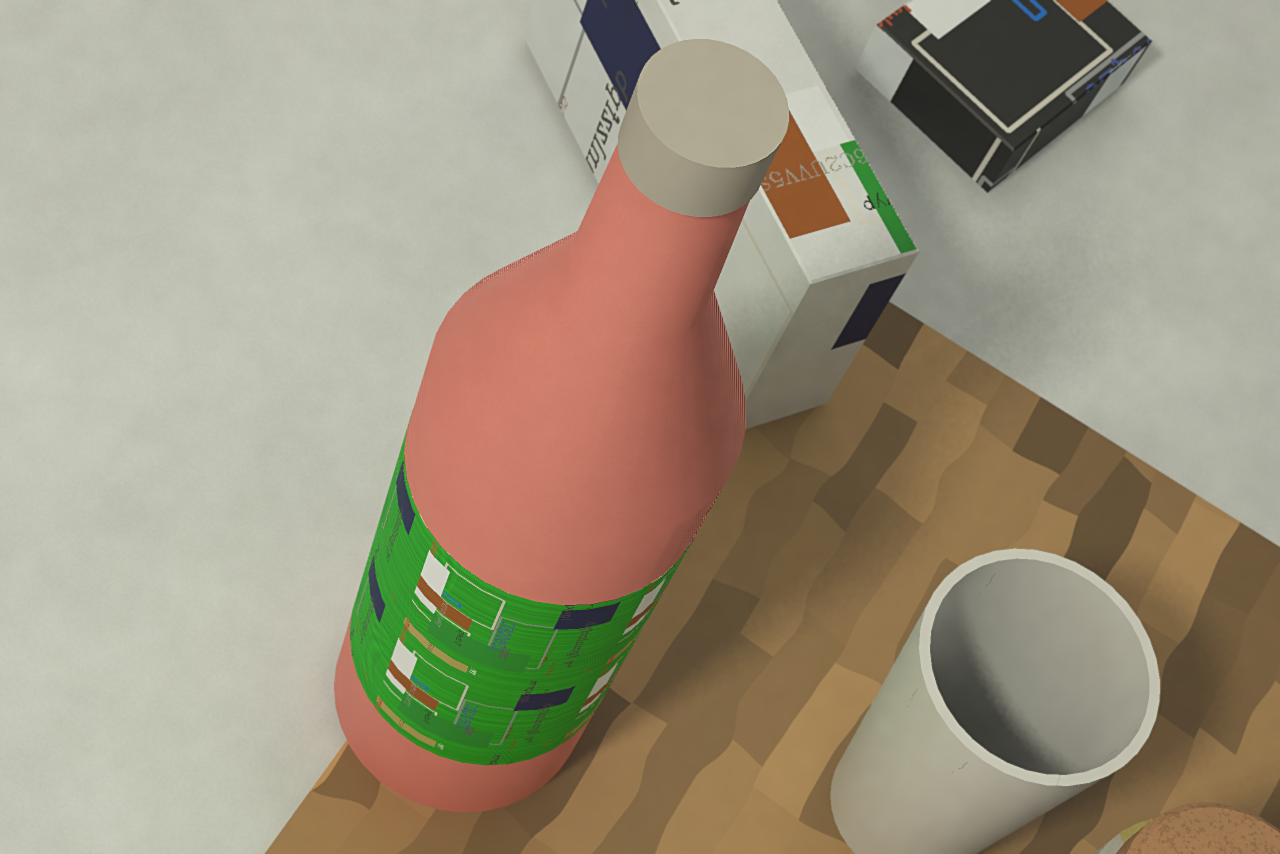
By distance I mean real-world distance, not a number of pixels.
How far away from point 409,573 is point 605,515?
0.08 meters

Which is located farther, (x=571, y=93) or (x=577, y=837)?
(x=571, y=93)

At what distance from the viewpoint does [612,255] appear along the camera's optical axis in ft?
1.56

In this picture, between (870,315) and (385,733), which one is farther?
(870,315)

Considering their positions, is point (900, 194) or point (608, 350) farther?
point (900, 194)

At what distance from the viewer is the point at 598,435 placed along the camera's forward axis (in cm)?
50.9

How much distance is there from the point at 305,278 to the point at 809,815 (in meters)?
0.24

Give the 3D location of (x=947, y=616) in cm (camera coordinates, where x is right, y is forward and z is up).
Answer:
(8.6, 65.5, -5.3)

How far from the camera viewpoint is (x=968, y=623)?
2.188 feet

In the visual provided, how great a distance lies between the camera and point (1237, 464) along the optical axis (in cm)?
81.2

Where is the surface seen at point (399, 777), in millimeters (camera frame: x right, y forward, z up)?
(-69, 675, -101)

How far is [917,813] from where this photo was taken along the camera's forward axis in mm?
657

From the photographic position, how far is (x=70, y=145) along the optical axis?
766 millimetres

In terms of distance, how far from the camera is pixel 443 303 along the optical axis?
77.0 centimetres

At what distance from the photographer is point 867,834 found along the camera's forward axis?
692 millimetres

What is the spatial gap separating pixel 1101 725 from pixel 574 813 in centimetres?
15.7

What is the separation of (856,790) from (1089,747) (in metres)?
0.07
